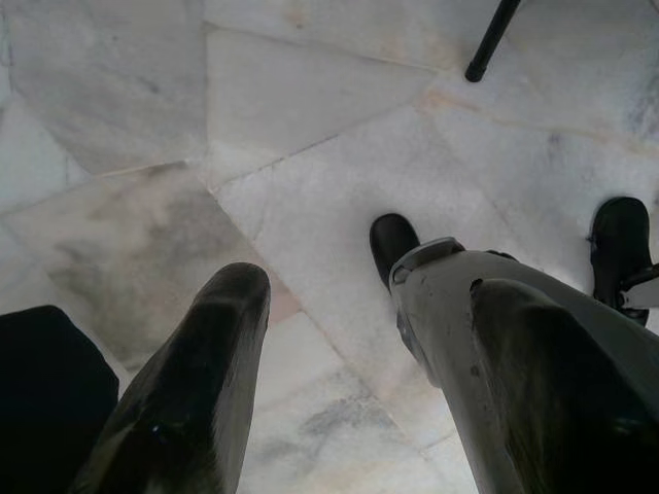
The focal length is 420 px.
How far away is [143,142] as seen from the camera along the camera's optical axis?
0.636 meters

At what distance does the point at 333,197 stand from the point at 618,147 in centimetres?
41.5

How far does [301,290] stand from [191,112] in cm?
31.6

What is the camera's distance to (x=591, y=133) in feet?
1.958

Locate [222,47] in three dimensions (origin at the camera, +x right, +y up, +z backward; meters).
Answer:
(-0.165, 0.291, -0.611)

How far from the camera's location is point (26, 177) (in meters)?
0.655

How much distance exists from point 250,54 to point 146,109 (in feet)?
0.586

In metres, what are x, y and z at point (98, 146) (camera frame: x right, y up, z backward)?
(-0.366, 0.154, -0.641)

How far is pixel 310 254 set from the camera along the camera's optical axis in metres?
0.642

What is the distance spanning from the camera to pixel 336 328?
0.652 metres

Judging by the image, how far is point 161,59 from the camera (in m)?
0.617

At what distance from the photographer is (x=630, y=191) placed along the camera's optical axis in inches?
23.78

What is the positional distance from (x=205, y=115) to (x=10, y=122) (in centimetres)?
31.0

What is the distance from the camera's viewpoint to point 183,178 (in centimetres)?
64.1

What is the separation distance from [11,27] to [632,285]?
969 mm

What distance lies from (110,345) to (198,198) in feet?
0.949

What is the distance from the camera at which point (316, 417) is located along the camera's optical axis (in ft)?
2.204

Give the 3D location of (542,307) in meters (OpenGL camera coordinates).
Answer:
(0.039, -0.011, -0.079)
